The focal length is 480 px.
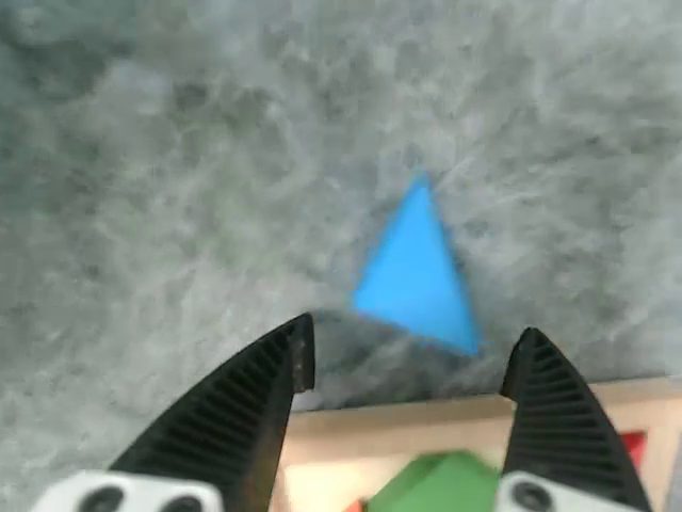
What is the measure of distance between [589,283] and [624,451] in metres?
0.049

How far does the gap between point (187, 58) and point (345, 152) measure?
38 mm

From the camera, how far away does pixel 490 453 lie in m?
0.139

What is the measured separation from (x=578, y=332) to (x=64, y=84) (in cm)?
13.5

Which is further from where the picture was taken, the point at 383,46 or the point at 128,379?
the point at 128,379

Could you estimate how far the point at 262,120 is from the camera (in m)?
0.104

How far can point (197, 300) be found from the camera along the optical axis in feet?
0.390

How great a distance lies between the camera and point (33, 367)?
0.124 m

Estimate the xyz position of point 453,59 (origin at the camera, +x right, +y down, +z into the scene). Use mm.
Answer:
(22, -42, 102)

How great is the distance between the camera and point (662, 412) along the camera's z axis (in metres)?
0.129

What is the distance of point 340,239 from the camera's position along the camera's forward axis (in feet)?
0.377

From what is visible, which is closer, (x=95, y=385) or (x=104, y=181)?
(x=104, y=181)

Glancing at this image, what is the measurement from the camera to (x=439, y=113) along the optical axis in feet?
0.346

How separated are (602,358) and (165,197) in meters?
0.120

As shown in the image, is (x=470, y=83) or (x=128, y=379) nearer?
(x=470, y=83)

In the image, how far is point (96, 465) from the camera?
0.451ft

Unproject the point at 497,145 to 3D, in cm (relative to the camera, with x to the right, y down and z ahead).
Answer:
(3.3, -2.5, 10.9)

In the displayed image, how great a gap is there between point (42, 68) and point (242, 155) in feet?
0.141

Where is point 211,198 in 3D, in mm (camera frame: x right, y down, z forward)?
(-32, -13, 109)

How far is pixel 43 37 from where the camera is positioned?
96 mm
